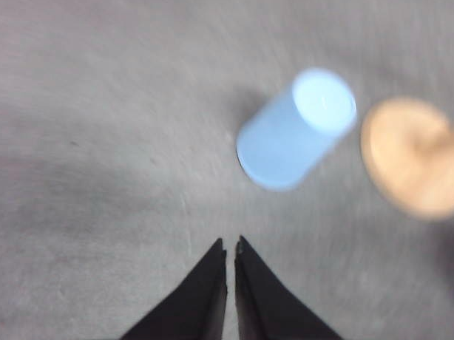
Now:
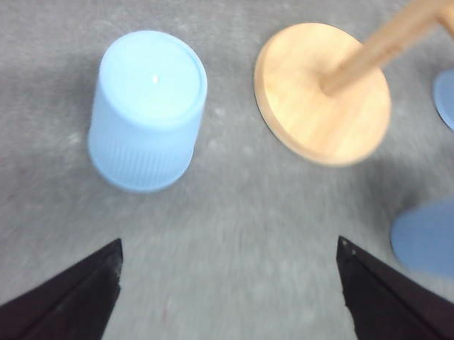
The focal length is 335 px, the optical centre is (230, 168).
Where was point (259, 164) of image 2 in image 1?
[355, 193]
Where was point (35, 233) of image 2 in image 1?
[191, 191]
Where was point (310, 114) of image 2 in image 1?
[403, 165]
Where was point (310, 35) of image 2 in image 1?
[411, 108]
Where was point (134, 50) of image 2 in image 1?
[312, 80]
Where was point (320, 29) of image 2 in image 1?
[420, 106]
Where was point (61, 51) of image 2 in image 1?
[232, 79]
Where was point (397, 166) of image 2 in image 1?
out of view
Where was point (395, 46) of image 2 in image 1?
out of view
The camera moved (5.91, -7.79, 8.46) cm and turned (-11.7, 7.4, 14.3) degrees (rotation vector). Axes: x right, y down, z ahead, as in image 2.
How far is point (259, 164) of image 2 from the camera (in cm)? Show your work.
Same point in image 1: (355, 193)
Lens distortion: small
Without the rotation = (355, 193) rotated by (11.7, -7.4, -14.3) degrees = (303, 100)
Shift in y = 100 - 164 = -64 px
Pixels from centre = 100 - 168 = -68 px
Depth = (focal length * move down - pixels from centre * move ahead) / shift = (335 * (-7.79) - (-68) * 8.46) / (-64) = (-2609.65 - (-575.28)) / (-64) = -2034.37 / (-64) = 31.8 cm
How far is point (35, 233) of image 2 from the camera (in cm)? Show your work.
Same point in image 1: (191, 191)
Lens distortion: small
Without the rotation = (191, 191) rotated by (11.7, -7.4, -14.3) degrees = (145, 137)
Shift in x = 145 - 35 = 110 px
Pixels from centre = 145 - 230 = -85 px
Depth = (focal length * move right - pixels from centre * move ahead) / shift = (335 * 5.91 - (-85) * 8.46) / 110 = (1979.85 - (-719.1)) / 110 = 2698.95 / 110 = 24.5 cm
